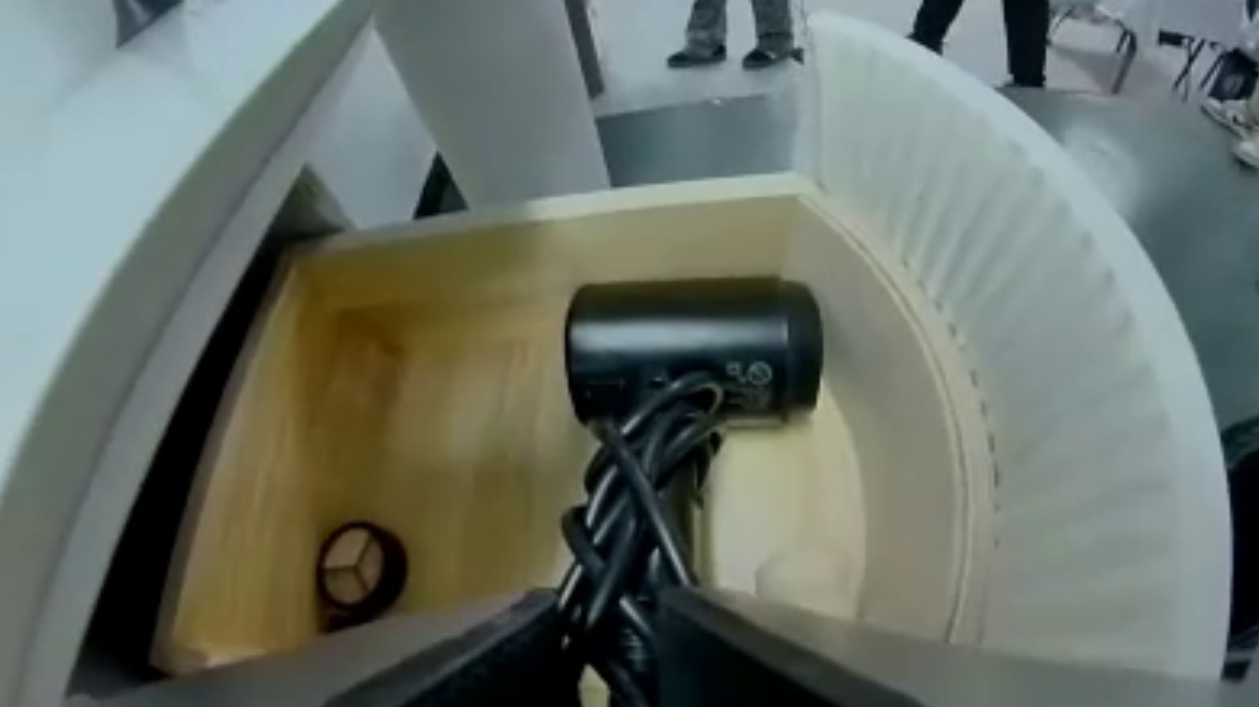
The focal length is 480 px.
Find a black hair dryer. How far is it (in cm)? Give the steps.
Pixel: (698, 350)
Opposite edges: (566, 353), (821, 348)
Size in the image = √((821 − 566)² + (353 − 348)²) = 255 px
Real size ≈ 11.7 cm
Distance from the camera = focal length × real size ÷ size in the image = 480 × 11.7 ÷ 255 = 22.0 cm
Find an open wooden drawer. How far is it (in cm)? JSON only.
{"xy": [408, 437], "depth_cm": 28.8}
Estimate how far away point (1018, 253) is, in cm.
11.8
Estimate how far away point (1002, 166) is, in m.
0.116
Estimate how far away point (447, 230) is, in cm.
23.5
